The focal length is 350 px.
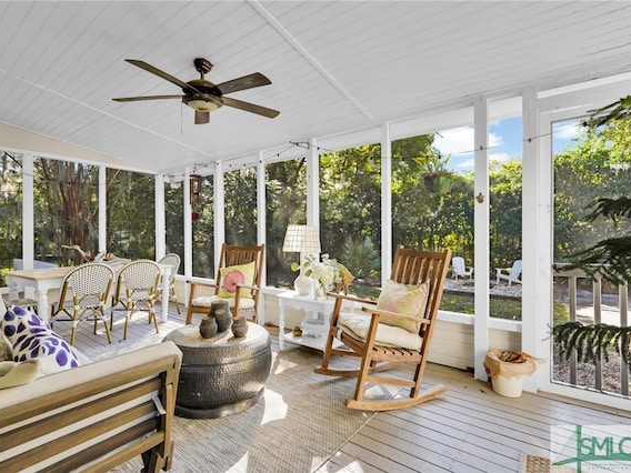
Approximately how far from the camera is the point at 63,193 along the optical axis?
542 cm

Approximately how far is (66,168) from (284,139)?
3.74 metres

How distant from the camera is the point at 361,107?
11.2ft

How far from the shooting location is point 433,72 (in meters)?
2.76

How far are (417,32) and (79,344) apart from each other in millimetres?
4474

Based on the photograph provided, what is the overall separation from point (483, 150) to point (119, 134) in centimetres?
458

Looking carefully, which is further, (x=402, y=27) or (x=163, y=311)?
(x=163, y=311)

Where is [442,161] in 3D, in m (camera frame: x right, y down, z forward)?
(1.25, -0.74, 3.44)

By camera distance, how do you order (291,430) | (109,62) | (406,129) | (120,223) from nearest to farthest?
(291,430) < (109,62) < (406,129) < (120,223)

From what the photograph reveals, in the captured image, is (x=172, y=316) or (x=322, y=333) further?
(x=172, y=316)

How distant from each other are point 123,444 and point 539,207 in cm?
314

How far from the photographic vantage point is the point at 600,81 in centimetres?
262

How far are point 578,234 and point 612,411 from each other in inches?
50.3

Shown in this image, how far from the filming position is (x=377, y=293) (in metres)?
3.85

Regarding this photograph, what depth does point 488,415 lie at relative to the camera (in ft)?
7.91

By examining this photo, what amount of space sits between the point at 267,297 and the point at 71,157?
3.86m

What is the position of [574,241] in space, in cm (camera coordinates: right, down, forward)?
(204, 4, 277)

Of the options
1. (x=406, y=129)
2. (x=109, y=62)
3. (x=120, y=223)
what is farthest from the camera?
(x=120, y=223)

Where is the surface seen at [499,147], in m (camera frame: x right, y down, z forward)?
(1.61, -0.79, 3.07)

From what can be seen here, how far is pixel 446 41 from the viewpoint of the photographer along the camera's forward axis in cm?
240

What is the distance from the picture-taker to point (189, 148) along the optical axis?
5.00m

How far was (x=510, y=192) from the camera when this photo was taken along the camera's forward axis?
3.02 metres

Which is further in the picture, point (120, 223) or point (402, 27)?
point (120, 223)
